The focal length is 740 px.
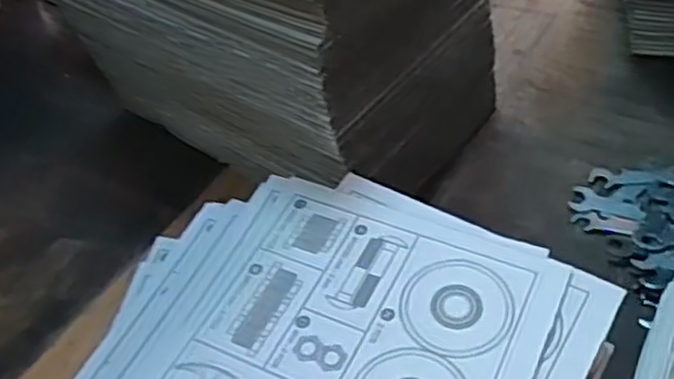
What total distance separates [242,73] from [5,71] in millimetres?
453

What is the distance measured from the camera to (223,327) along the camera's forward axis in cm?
51.1

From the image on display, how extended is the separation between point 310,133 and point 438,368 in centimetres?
22.0

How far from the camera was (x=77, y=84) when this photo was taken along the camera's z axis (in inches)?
35.23

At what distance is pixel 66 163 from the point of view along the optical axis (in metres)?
0.85

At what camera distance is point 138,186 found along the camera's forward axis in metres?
0.79

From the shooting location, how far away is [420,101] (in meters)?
0.65

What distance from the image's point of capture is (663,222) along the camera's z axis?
648 mm

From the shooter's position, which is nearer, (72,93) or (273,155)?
(273,155)

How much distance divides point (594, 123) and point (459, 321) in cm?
36.8

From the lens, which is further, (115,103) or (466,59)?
(115,103)

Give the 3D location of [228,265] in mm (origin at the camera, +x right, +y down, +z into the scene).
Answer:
(-78, 55, 557)

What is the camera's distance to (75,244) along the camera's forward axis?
74.4cm

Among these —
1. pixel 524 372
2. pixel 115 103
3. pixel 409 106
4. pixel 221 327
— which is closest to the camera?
pixel 524 372

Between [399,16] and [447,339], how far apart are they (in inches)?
9.86

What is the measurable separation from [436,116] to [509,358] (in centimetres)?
28.0

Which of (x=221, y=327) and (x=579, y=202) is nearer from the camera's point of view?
(x=221, y=327)

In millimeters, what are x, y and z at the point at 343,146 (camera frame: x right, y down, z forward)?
(6, -34, 585)

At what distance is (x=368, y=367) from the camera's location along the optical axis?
476mm

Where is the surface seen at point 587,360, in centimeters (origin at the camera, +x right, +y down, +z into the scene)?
(15.8, 10.7, 46.1)

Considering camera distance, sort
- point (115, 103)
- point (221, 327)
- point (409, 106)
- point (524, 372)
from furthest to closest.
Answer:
1. point (115, 103)
2. point (409, 106)
3. point (221, 327)
4. point (524, 372)

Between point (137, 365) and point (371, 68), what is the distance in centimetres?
26.9

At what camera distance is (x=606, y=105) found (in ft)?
2.54
